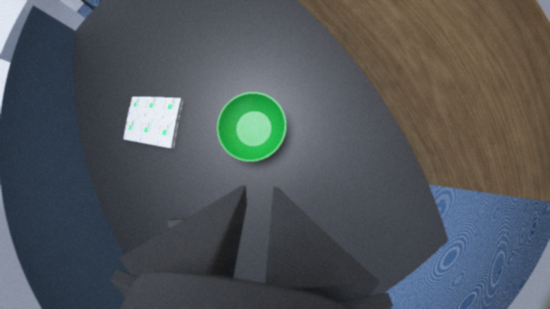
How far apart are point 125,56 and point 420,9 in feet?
2.836

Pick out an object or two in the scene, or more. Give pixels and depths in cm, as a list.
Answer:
- bowl (251,126): 41.4 cm
- book (154,120): 42.4 cm

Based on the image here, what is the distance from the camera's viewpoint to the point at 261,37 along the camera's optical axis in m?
0.426

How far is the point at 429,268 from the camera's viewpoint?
1.151 meters

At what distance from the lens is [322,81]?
0.409 m

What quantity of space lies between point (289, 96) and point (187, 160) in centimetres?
26.9

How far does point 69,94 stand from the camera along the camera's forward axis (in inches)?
18.02

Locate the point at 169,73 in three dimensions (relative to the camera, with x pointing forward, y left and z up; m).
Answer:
(0.443, 0.275, 0.213)

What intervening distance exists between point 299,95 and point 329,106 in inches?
2.70

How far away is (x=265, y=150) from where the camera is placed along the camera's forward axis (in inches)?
15.55

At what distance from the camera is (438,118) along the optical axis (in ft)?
1.587

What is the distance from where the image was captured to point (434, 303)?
1110 mm

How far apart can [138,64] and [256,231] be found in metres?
0.569

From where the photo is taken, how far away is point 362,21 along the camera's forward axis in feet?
1.787

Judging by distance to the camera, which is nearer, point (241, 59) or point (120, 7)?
point (241, 59)

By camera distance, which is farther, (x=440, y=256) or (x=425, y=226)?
(x=440, y=256)

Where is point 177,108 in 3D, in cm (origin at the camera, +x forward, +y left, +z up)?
(42.0, 22.8, 10.7)

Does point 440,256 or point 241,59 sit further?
point 440,256
